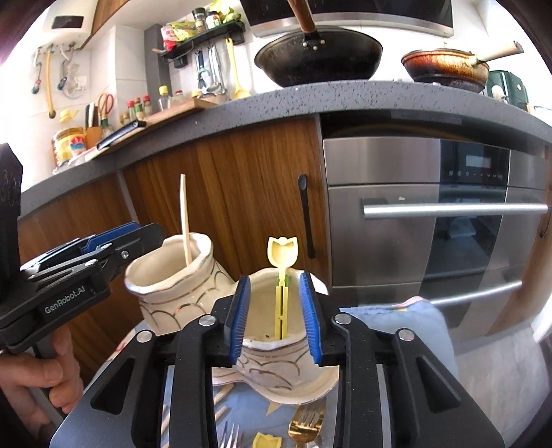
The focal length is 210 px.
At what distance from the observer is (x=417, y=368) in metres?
0.045

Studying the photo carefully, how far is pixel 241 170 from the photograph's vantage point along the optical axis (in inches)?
13.79

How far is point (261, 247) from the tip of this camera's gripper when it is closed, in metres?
0.285

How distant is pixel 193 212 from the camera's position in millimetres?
416

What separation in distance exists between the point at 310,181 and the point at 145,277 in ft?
0.884

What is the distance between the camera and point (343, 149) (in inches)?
11.63

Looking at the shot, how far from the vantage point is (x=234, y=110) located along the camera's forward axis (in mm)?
278

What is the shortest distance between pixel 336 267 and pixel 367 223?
0.107 metres

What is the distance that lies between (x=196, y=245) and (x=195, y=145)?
247mm

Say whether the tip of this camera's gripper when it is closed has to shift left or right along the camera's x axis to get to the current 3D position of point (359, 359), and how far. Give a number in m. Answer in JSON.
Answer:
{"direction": "right", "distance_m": 0.025}

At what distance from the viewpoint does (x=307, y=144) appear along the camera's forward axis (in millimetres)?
306

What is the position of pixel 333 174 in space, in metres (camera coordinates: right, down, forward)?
(0.090, -0.083, 0.317)

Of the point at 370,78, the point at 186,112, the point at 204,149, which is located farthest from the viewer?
the point at 370,78

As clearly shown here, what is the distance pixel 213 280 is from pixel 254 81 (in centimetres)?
88.6

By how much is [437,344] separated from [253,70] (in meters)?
1.017

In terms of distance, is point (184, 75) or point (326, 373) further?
point (184, 75)

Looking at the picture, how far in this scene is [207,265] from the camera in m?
0.147

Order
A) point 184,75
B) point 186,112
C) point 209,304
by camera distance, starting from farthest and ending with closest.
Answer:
point 184,75 > point 186,112 > point 209,304

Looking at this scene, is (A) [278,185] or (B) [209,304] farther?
(A) [278,185]

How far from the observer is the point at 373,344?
62mm

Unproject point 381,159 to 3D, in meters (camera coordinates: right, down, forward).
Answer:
(0.162, -0.105, 0.287)

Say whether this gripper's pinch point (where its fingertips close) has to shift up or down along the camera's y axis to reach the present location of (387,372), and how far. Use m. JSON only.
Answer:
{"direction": "down", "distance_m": 0.018}

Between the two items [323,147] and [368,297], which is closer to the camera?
[323,147]

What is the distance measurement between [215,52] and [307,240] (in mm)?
886

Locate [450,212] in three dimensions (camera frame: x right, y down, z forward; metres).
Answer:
(0.269, -0.024, 0.246)

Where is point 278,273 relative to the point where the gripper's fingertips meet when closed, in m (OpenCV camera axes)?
(0.001, 0.001, 0.043)

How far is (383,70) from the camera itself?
0.596 metres
